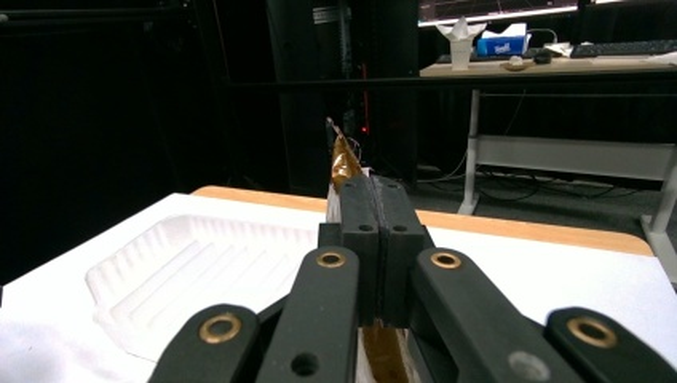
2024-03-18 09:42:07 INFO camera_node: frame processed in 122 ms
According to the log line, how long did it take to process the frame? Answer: The frame was processed in 122 ms.
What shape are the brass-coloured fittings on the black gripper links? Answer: Round rings
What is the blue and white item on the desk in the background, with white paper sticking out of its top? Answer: A tissue box
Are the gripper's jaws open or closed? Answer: Closed
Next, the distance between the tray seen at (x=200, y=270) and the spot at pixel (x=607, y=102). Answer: ~1.96 m
